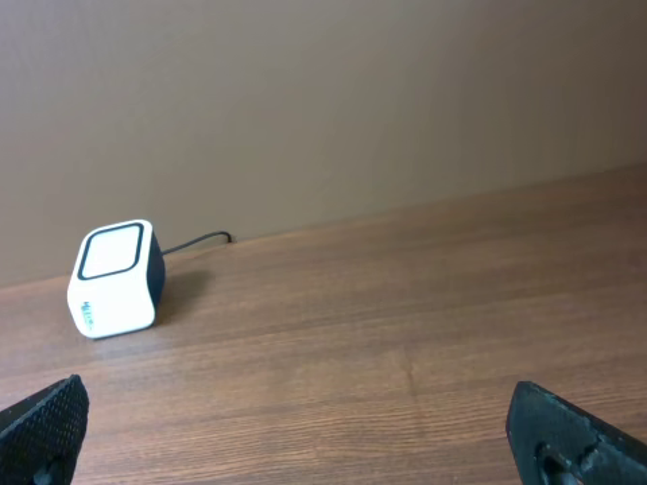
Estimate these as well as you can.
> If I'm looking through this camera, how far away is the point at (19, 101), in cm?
52.6
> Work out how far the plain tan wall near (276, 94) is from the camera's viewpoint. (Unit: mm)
543
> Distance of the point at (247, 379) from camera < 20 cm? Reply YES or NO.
NO
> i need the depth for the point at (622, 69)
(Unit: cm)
55.6
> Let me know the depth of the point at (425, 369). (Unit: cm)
34.7
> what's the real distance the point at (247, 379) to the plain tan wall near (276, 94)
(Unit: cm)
34.7
